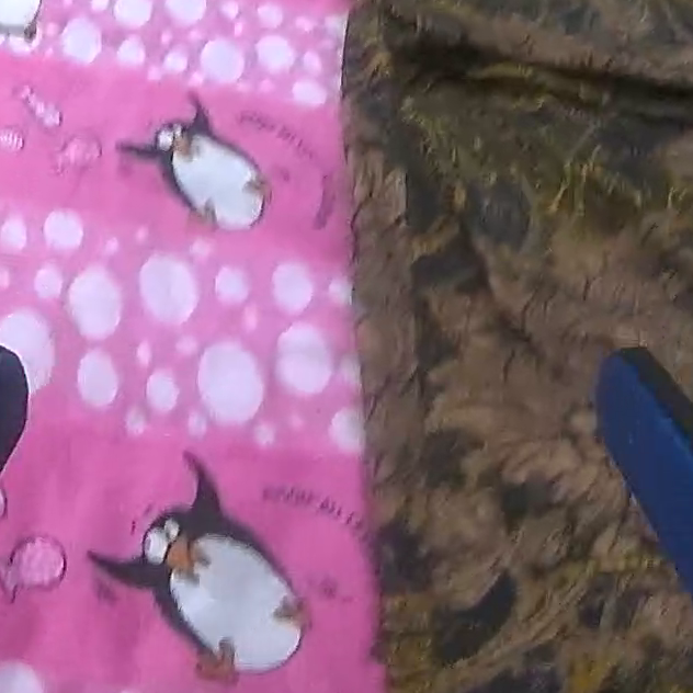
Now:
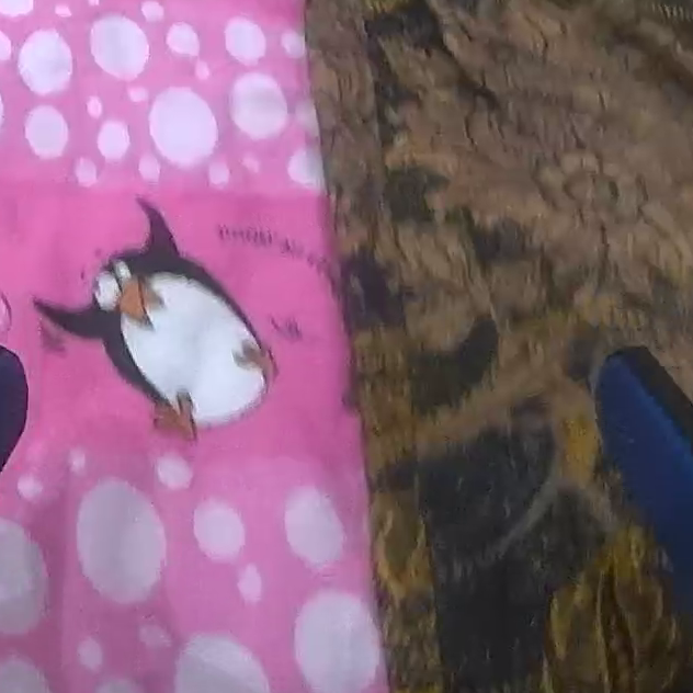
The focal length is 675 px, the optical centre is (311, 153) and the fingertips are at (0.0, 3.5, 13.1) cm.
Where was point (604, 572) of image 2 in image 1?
out of view
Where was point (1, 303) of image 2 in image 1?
[57, 552]
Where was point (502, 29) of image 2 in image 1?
[546, 264]
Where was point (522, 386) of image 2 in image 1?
[536, 635]
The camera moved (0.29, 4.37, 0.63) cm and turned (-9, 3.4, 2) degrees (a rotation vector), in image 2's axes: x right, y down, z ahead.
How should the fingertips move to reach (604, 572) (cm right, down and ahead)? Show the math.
Match in image 1: out of view, so can't triangulate
Depth ≈ 11.5 cm
Right of the camera ≈ 6.3 cm
Down from the camera ≈ 9.0 cm
From the fingertips = (right, down, depth) - fingertips = (6.3, 9.0, 11.5) - (0.0, 3.5, 13.1) = (6.3, 5.5, -1.6) cm
Between the fingers? no
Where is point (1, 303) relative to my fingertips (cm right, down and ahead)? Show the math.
Match in image 1: (57, 552)
Lens distortion: too large to triangulate
Depth ≈ 14.0 cm
Right of the camera ≈ -7.1 cm
Down from the camera ≈ 3.4 cm
From the fingertips = (right, down, depth) - fingertips = (-7.1, 3.4, 14.0) - (0.0, 3.5, 13.1) = (-7.1, -0.1, 0.9) cm
Between the fingers? no
